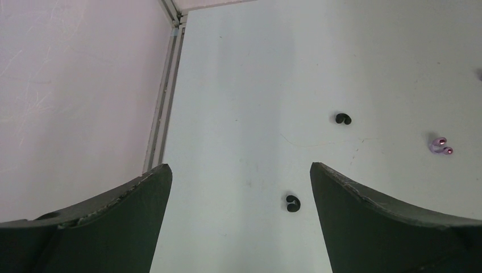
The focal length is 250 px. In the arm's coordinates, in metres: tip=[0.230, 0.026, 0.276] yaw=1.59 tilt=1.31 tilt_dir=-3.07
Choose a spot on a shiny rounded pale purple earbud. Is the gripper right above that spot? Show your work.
Shiny rounded pale purple earbud: at (437, 149)
Spot straight below the gripper: (277, 218)
Gap right in the picture ≈ 0.260 m
Gap up in the picture ≈ 0.097 m
Picture right, in the arm's axes = (cos(yaw), sin(yaw)) = (cos(1.59), sin(1.59)) = (-0.019, 1.000)
Picture up, in the arm's axes = (-sin(yaw), cos(yaw)) = (-1.000, -0.019)
Move = gap right × picture right + gap up × picture up = 0.260 × (-0.019, 1.000) + 0.097 × (-1.000, -0.019) = (-0.102, 0.258) m
New position = tip + move = (0.230, 0.026) + (-0.102, 0.258) = (0.128, 0.284) m
Distance to move = √((-0.102)² + 0.258²) = 0.277 m
Lined up (within 0.02 m)? 0.277 ≥ 0.02, so no
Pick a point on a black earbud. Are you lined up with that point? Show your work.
Black earbud: at (293, 207)
Spot straight below the gripper: (277, 218)
Gap right in the picture ≈ 0.026 m
Gap up in the picture ≈ 0.015 m
Picture right, in the arm's axes = (cos(yaw), sin(yaw)) = (cos(1.59), sin(1.59)) = (-0.019, 1.000)
Picture up, in the arm's axes = (-sin(yaw), cos(yaw)) = (-1.000, -0.019)
Move = gap right × picture right + gap up × picture up = 0.026 × (-0.019, 1.000) + 0.015 × (-1.000, -0.019) = (-0.015, 0.026) m
New position = tip + move = (0.230, 0.026) + (-0.015, 0.026) = (0.215, 0.052) m
Distance to move = √((-0.015)² + 0.026²) = 0.030 m
Lined up (within 0.02 m)? 0.030 ≥ 0.02, so no
